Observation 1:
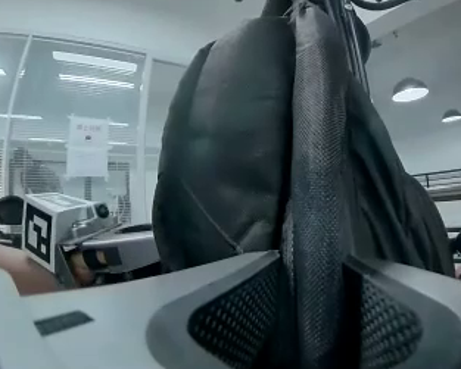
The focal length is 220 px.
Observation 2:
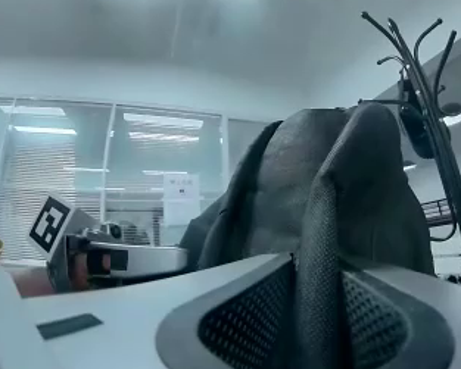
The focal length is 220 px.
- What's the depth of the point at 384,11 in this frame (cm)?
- 134 centimetres
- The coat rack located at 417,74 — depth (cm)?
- 41 centimetres
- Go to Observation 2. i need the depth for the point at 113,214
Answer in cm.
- 194 centimetres
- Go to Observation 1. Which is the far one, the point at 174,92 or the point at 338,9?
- the point at 174,92
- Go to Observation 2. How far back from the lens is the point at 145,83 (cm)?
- 222 centimetres
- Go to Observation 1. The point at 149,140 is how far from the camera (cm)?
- 197 centimetres
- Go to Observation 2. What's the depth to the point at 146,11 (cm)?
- 204 centimetres
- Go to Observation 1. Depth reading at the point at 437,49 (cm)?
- 214 centimetres
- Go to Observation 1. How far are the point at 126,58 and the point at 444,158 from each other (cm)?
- 684 centimetres
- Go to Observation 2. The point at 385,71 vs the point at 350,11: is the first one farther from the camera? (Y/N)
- N
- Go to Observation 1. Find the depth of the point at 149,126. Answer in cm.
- 197 centimetres
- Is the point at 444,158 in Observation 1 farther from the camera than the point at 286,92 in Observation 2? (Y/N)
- Y
